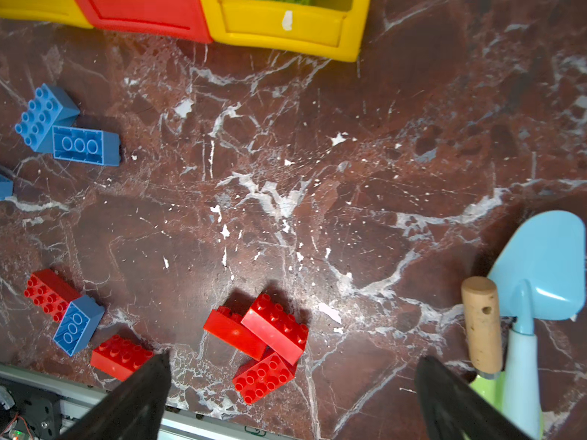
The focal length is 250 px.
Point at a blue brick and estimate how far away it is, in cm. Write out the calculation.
Location: (52, 108)
Edge pixels: (26, 144), (65, 92)
Span in the image = √((65 - 26)² + (144 - 92)²) = 65 px
Real span ≈ 6.9 cm
Distance from the camera = focal length · real span / span in the image = 250 · 6.9 / 65 = 26.5 cm
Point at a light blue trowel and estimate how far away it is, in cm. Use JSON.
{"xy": [536, 273], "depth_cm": 20.2}
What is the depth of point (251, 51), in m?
0.231
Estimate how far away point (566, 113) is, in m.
0.190
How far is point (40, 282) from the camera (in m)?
0.307
